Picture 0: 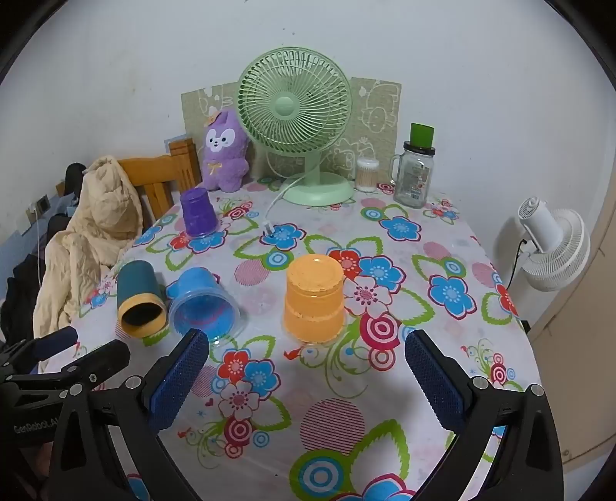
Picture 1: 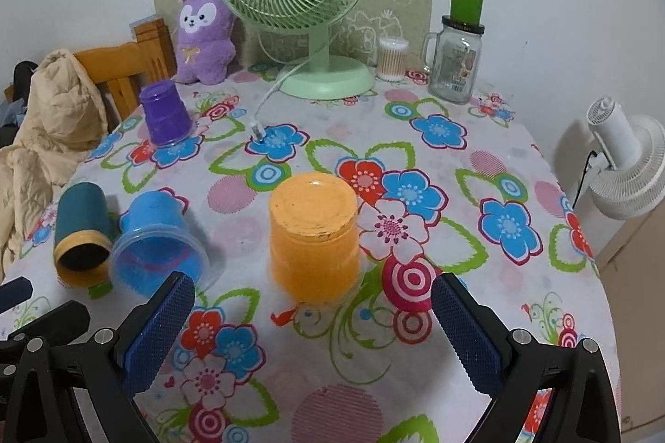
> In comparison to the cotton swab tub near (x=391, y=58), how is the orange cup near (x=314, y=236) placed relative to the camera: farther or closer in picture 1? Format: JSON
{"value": "closer"}
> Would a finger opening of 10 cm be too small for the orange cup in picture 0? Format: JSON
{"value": false}
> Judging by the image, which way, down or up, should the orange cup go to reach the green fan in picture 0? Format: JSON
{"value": "up"}
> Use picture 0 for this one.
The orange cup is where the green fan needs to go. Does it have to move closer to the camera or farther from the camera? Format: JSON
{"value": "closer"}
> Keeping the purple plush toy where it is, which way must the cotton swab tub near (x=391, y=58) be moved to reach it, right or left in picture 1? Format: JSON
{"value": "left"}
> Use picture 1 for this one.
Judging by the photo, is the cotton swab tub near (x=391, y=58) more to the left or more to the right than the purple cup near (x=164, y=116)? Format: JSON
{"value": "right"}
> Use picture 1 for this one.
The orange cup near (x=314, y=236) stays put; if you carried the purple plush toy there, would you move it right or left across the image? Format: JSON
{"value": "right"}
